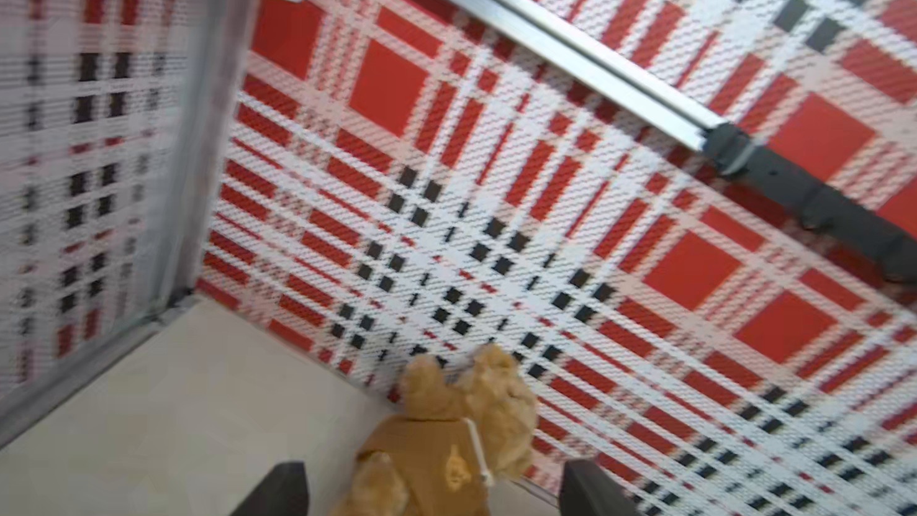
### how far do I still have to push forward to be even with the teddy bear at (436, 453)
About 22.3 centimetres along the axis.

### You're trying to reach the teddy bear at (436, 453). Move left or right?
Easy: right.

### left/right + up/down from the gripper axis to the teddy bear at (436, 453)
It's 1.0 centimetres to the right and 27.6 centimetres down in the gripper's frame.

